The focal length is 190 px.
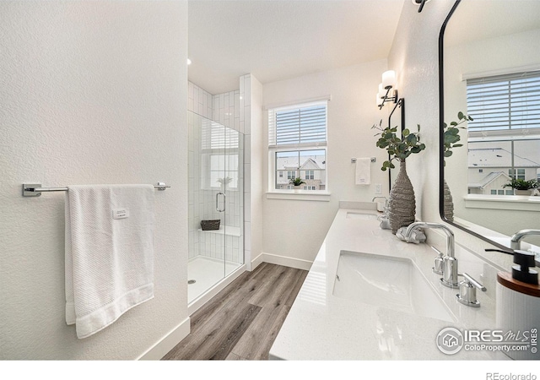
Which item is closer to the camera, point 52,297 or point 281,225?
point 52,297

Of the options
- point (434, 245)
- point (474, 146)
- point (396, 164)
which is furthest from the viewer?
point (396, 164)

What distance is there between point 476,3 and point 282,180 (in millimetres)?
2247

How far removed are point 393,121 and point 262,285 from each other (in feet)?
7.43

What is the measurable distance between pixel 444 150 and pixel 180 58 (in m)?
1.68

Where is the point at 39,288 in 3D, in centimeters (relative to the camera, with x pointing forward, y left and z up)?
(74, 89, -38)

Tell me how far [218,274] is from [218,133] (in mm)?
1690

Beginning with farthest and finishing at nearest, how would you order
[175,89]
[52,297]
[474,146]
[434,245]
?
[175,89] > [434,245] > [52,297] > [474,146]

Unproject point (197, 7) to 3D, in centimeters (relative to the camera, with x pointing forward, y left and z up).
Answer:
(161, 60, 152)

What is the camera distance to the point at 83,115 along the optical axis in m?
0.87

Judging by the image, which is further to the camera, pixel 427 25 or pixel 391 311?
pixel 427 25

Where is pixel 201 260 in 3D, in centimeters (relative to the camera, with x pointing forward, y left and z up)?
(242, 86, -89)

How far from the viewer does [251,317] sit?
1.63 m

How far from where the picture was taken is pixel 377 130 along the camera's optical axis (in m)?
2.28

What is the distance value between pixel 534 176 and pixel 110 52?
167 cm

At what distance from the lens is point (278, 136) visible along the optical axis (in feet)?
9.10

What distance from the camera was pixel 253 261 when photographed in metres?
2.57

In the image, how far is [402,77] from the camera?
168 centimetres

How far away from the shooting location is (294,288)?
6.88ft

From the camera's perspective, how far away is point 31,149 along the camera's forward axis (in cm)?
73

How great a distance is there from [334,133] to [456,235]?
73.1 inches

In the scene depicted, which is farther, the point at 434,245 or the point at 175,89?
the point at 175,89

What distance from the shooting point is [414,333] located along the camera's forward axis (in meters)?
0.45
